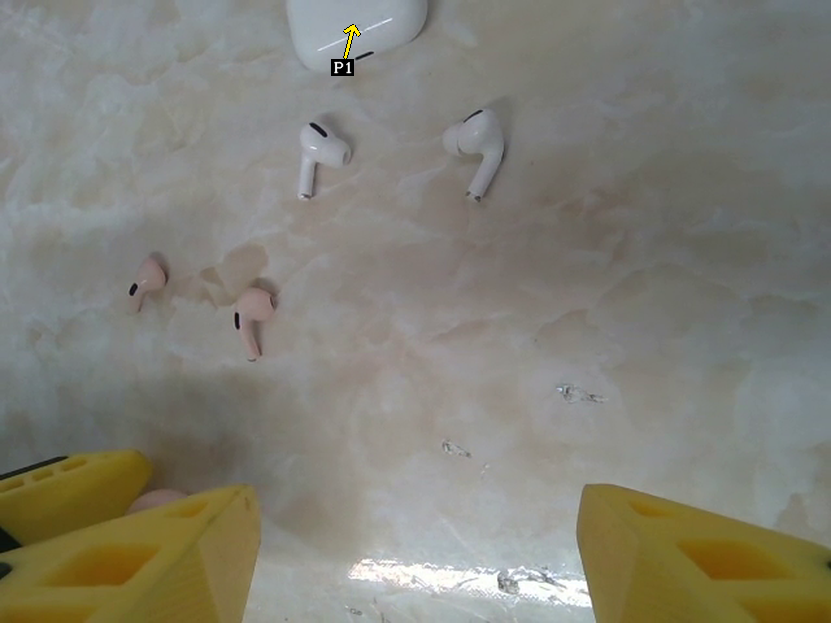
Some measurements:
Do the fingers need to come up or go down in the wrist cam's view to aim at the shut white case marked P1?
up

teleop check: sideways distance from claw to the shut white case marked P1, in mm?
left 25 millimeters

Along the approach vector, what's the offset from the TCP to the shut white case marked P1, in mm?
163 millimeters

